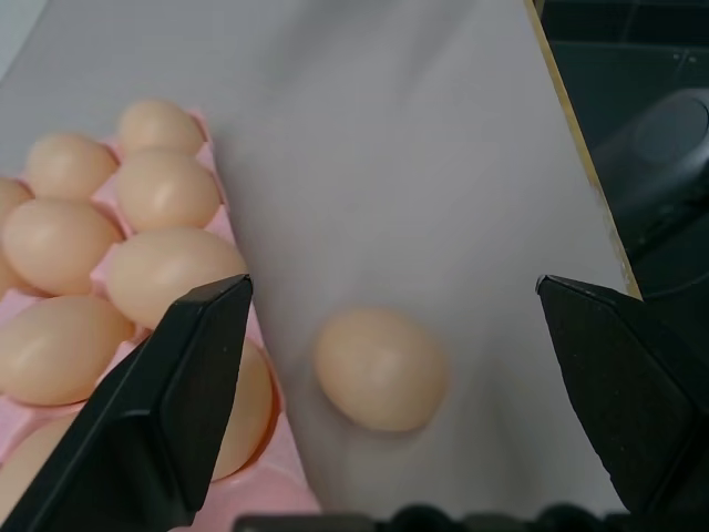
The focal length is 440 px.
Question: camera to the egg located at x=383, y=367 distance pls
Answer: ~12.7 cm.

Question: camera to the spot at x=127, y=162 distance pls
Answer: ~17.3 cm.

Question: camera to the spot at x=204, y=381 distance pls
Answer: ~7.2 cm.

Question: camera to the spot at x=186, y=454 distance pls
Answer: ~6.6 cm.

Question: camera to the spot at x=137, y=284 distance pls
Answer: ~13.8 cm.

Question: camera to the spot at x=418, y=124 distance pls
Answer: ~22.1 cm.

